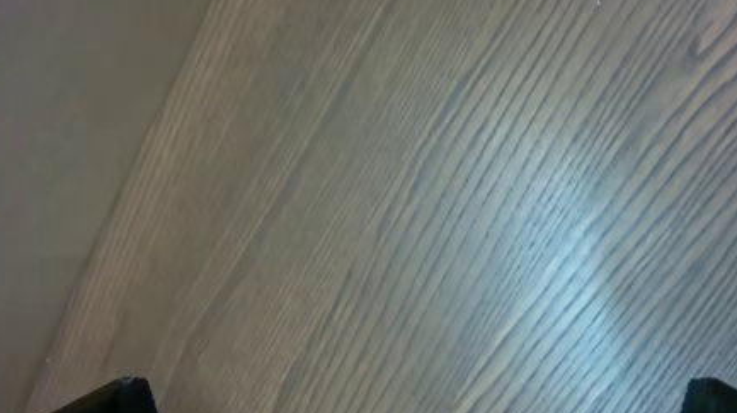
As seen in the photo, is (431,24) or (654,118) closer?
(654,118)

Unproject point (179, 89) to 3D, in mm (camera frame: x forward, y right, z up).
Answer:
(514, -170, 107)

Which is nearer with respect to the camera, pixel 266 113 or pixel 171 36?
pixel 266 113

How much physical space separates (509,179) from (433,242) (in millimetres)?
69

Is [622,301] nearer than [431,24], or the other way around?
[622,301]

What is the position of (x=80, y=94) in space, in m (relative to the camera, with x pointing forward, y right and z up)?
(0.468, -0.234, 0.092)

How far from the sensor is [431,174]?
1.270 feet

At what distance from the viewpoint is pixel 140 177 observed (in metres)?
0.535

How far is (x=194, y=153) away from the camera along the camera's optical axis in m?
0.501

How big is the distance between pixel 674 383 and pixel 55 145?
495 millimetres

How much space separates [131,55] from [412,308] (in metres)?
0.318

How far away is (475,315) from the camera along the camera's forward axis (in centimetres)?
36.7

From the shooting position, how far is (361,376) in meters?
0.408

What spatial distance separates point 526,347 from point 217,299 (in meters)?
0.266

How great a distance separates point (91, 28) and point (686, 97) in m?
0.429

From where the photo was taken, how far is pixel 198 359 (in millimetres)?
488

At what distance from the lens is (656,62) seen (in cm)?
31.8

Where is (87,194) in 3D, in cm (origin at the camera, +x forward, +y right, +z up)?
(52.7, -25.8, 1.1)

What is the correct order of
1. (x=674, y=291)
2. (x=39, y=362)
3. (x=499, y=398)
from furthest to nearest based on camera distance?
(x=39, y=362)
(x=499, y=398)
(x=674, y=291)

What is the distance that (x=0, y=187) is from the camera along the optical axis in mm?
467

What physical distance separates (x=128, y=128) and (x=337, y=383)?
300mm

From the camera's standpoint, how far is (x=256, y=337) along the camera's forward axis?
1.503 feet

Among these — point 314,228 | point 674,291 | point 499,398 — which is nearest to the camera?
point 674,291
